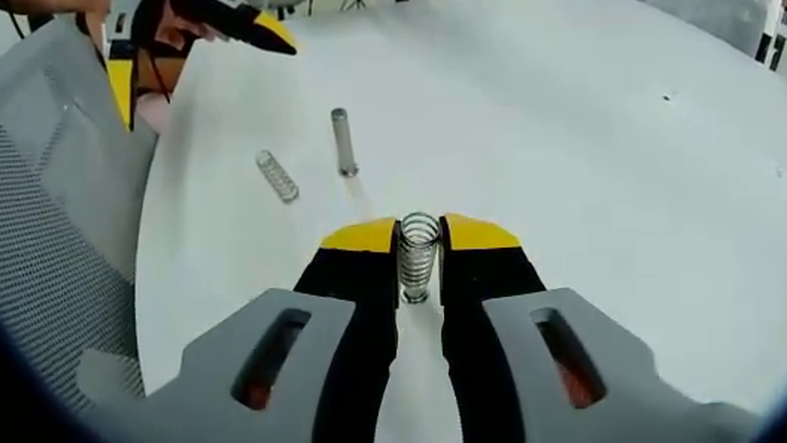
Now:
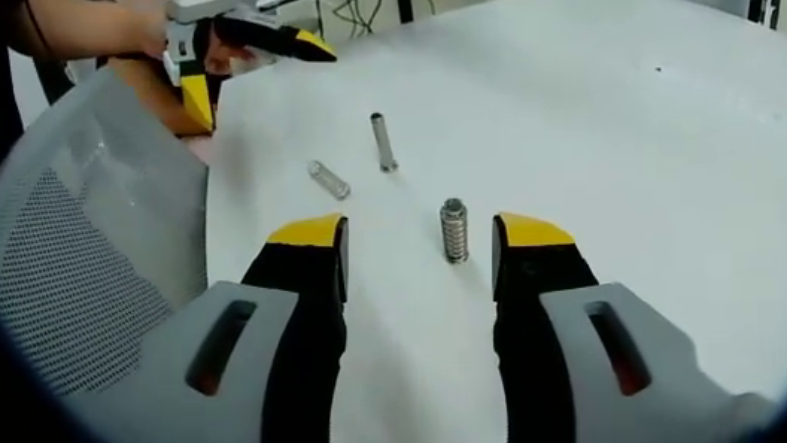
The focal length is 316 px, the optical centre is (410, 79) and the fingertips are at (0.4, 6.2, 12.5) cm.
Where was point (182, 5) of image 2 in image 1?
out of view
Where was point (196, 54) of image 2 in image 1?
[133, 31]
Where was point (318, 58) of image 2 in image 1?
[274, 48]
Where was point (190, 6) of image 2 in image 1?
out of view
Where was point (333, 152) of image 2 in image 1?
[287, 144]
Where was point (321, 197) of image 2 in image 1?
[264, 198]
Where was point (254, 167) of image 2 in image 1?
[192, 156]
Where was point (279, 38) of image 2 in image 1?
[237, 18]
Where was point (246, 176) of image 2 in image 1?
[183, 165]
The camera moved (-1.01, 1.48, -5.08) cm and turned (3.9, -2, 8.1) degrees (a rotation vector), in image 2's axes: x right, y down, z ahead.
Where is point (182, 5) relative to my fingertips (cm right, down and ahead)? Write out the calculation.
Same point in image 1: out of view, so can't triangulate
Depth by eye ~ 22.8 cm
Right of the camera ~ -20.8 cm
Down from the camera ~ -6.8 cm
From the fingertips = (right, down, depth) - fingertips = (-20.8, -6.8, 22.8) - (0.4, 6.2, 12.5) = (-21.2, -13.0, 10.3) cm
Between the fingers? no
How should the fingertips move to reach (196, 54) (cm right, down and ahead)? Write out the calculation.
Same point in image 1: (133, 31)
Lens distortion: too large to triangulate
Depth by eye ~ 22.8 cm
Right of the camera ~ -18.6 cm
Down from the camera ~ -2.2 cm
From the fingertips = (right, down, depth) - fingertips = (-18.6, -2.2, 22.8) - (0.4, 6.2, 12.5) = (-19.0, -8.4, 10.3) cm
Between the fingers? no
